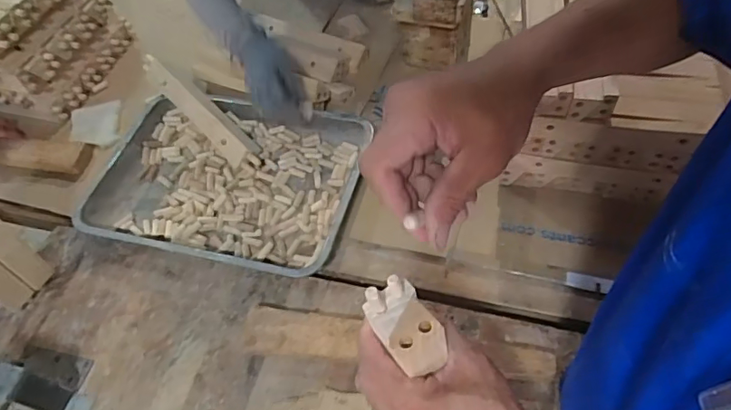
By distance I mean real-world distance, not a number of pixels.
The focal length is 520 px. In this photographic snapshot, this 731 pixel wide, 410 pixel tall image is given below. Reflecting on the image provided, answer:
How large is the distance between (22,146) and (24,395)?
458 mm

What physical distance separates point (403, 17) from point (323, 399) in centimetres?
59.6

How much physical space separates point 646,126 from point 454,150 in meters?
0.421

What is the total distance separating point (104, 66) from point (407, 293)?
34.87 inches

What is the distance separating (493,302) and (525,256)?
0.262ft

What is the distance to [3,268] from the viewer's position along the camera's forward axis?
665mm

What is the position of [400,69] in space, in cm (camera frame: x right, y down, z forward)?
(6.7, -25.4, 95.9)

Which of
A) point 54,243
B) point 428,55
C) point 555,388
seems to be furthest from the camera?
point 428,55

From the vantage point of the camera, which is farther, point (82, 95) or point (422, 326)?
point (82, 95)

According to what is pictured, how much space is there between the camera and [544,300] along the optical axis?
0.678 m

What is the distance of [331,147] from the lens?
840 millimetres

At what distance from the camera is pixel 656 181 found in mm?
688

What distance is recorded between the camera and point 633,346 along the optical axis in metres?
0.367

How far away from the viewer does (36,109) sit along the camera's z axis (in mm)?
919

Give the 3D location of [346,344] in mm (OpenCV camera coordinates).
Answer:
(-22, 167, 620)

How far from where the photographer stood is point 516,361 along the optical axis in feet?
1.914

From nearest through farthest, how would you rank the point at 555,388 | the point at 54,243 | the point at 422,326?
the point at 422,326 < the point at 555,388 < the point at 54,243

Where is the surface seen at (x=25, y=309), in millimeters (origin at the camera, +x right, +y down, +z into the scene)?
(-453, 140, 711)

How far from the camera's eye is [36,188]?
0.858 metres

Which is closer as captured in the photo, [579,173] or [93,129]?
[579,173]

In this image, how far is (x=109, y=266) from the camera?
2.449ft

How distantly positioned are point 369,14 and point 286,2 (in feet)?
0.727
